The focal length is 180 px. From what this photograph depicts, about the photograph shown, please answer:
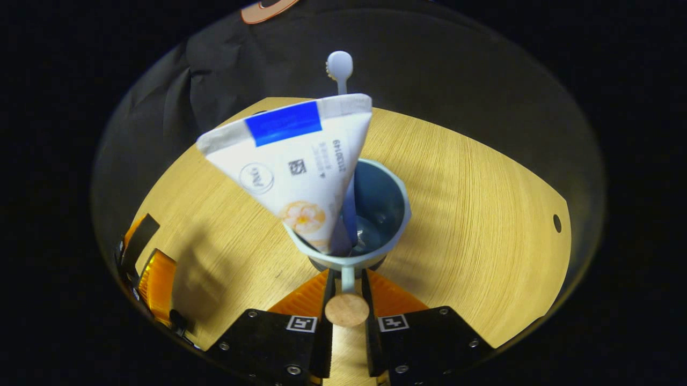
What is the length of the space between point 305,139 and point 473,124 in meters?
0.388

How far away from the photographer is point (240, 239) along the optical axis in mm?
204

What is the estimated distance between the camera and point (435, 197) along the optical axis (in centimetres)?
22.4

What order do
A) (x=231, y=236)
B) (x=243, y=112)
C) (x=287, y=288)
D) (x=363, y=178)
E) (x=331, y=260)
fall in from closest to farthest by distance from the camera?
(x=331, y=260)
(x=363, y=178)
(x=287, y=288)
(x=231, y=236)
(x=243, y=112)

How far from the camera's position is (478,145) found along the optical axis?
288 millimetres

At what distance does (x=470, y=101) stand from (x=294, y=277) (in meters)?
0.435

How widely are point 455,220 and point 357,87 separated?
367 mm

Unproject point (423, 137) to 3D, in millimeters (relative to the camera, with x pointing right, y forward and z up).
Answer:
(161, 305, 139)

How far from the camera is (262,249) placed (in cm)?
19.6

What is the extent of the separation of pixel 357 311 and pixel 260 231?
0.617ft

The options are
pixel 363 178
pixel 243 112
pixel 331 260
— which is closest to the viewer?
pixel 331 260

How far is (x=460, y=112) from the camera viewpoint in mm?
251

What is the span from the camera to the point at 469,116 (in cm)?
24.3

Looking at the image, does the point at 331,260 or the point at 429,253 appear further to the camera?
the point at 429,253

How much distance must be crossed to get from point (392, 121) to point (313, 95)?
239 mm

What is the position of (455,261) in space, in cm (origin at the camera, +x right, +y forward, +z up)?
(13.7, 16.7, -9.0)

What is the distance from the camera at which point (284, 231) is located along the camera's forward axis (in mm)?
210

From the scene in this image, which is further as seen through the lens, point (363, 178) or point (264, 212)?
point (264, 212)

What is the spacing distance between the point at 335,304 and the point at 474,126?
16.17 inches

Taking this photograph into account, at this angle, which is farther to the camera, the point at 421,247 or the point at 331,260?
the point at 421,247

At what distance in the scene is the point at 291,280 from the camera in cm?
17.1

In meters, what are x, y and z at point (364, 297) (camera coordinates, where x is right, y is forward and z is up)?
(0.013, 0.093, -0.072)

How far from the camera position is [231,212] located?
0.232 m
